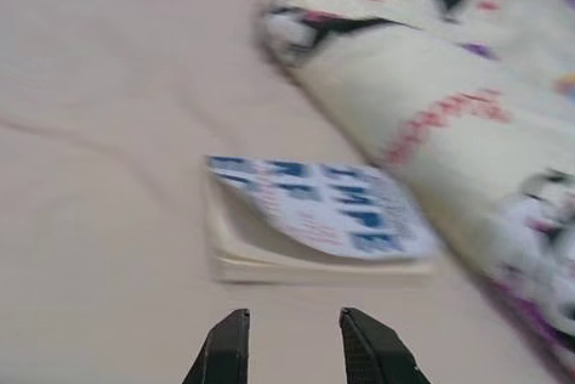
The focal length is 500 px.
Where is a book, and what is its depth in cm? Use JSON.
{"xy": [286, 221], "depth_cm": 43.5}
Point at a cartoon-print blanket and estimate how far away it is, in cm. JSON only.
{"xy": [485, 89], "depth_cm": 48.6}
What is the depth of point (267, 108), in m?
0.566
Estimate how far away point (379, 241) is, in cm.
44.8
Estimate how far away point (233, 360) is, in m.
0.082
